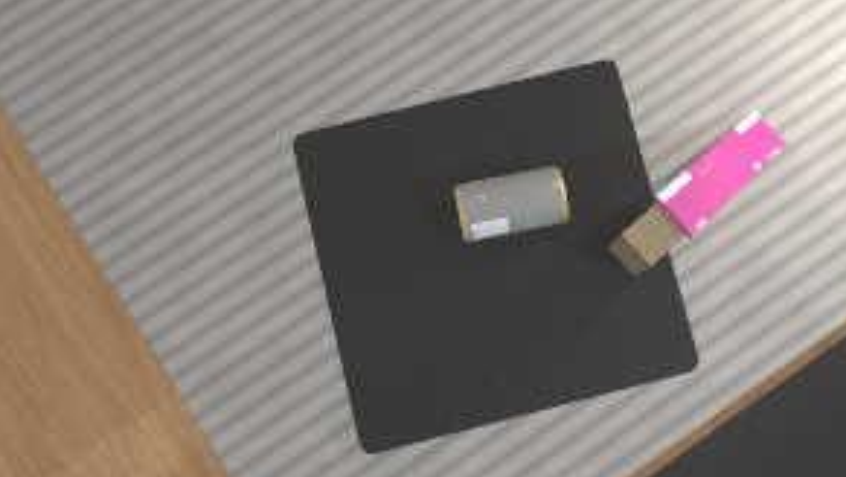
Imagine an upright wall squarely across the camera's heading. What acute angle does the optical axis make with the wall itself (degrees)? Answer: 9 deg
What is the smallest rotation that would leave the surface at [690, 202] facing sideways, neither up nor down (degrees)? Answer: 56 deg
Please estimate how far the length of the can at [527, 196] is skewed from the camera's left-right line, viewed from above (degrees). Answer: 11 deg
